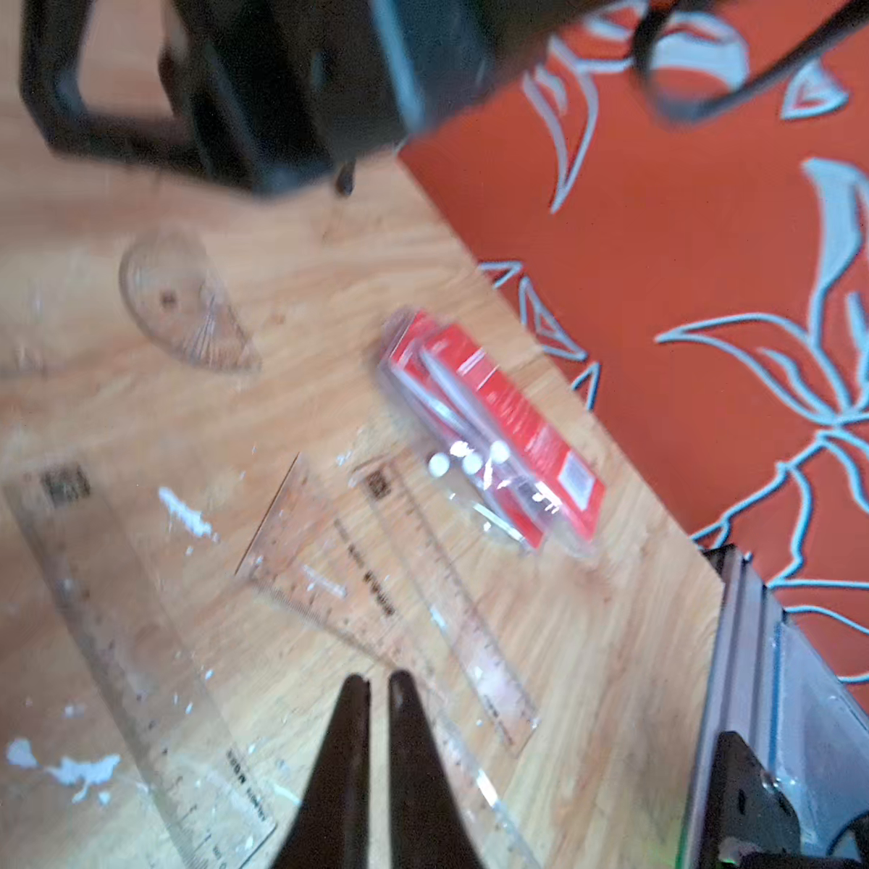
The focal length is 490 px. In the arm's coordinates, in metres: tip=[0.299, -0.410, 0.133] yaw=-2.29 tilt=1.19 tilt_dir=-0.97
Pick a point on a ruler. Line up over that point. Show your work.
Ruler: at (148, 677)
Going straight down, the gripper lands at: (201, 753)
Gap right in the image ≈ -0.025 m
Gap up in the image ≈ 0.021 m
Image right, in the arm's axes = (cos(yaw), sin(yaw)) = (cos(-2.29), sin(-2.29)) = (-0.659, -0.752)
Image up, in the arm's axes = (-sin(yaw), cos(yaw)) = (0.752, -0.659)
Move = gap right × image right + gap up × image up = -0.025 × (-0.659, -0.752) + 0.021 × (0.752, -0.659) = (0.032, 0.005) m
Goal = tip + move = (0.299, -0.410) + (0.032, 0.005) = (0.331, -0.405) m
Length of the move = √(0.032² + 0.005²) = 0.032 m
Already lined up (within 0.02 m)? 0.032 ≥ 0.02, so no
